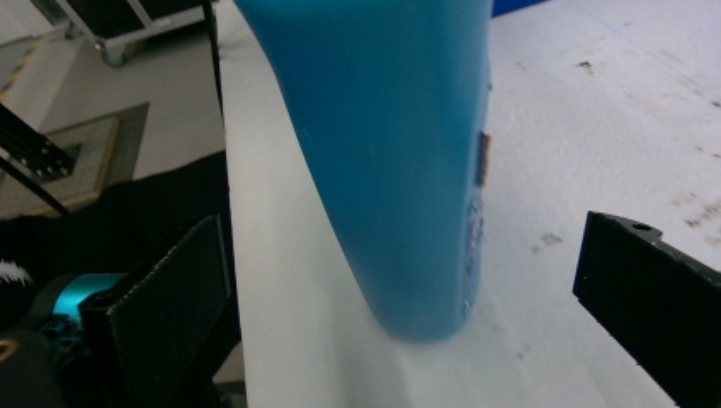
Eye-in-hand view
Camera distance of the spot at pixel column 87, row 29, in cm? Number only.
160.3
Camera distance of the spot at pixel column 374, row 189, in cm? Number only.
9.5
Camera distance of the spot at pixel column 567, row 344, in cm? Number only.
15.7
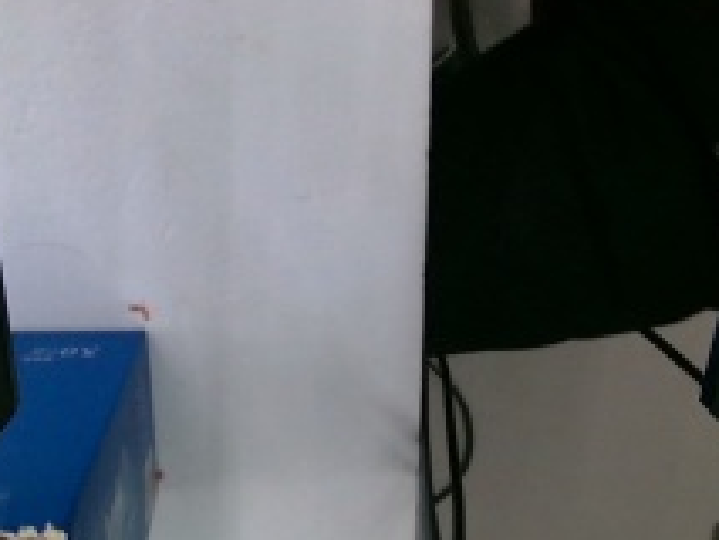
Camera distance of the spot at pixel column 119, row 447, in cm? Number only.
30.1
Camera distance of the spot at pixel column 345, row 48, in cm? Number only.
34.5
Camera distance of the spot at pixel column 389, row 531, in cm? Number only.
42.5
